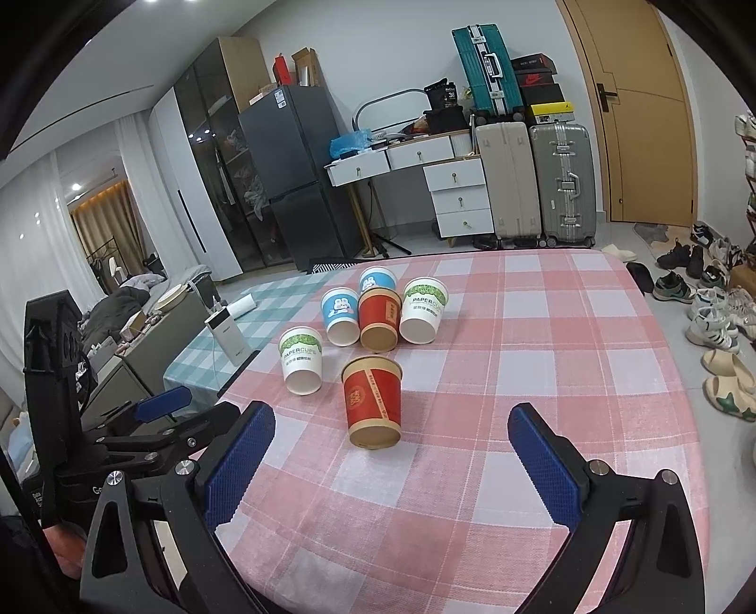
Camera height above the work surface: 267mm
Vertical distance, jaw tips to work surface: 167mm
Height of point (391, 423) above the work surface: 46mm
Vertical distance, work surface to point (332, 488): 0mm
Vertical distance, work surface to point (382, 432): 41mm
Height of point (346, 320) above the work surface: 47mm
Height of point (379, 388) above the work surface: 63mm
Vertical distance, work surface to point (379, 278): 59mm
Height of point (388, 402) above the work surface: 54mm
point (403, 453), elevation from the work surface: 0mm
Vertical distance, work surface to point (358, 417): 57mm
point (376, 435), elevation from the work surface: 38mm
